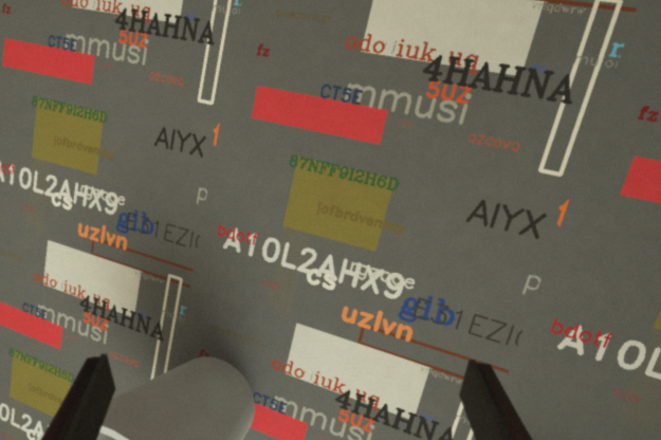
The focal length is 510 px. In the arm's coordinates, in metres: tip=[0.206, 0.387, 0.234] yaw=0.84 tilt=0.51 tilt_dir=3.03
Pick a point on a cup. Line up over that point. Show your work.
Cup: at (169, 437)
Going straight down, the gripper lands at: (371, 267)
Gap right in the picture ≈ -0.065 m
Gap up in the picture ≈ -0.057 m
Picture right, in the arm's axes = (cos(yaw), sin(yaw)) = (cos(0.84), sin(0.84)) = (0.667, 0.745)
Picture up, in the arm's axes = (-sin(yaw), cos(yaw)) = (-0.745, 0.667)
Move = gap right · picture right + gap up · picture up = -0.065 · (0.667, 0.745) + (-0.057) · (-0.745, 0.667) = (-0.001, -0.086) m
Goal = tip + move = (0.206, 0.387) + (-0.001, -0.086) = (0.205, 0.301) m
Length of the move = √((-0.001)² + (-0.086)²) = 0.086 m
Lined up before moving (within 0.02 m)? 0.086 ≥ 0.02, so no
